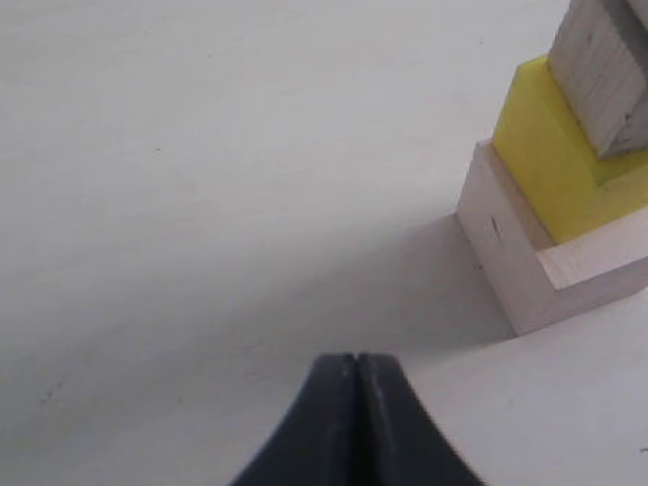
Guess how far the spot at pixel (477,352) is from the lens.
Options: 37.3cm | 19.3cm
37.3cm
What's the distance to the spot at pixel (13,75) from the camera position?
Options: 45.8cm | 64.9cm
45.8cm
Length of the straight line joining the spot at pixel (13,75) and the spot at pixel (477,352)?
Options: 105.4cm | 59.4cm | 33.5cm | 18.9cm
33.5cm
Straight-line distance, the spot at pixel (396,206) to the spot at pixel (52,452)?
Options: 22.2cm | 39.3cm
22.2cm
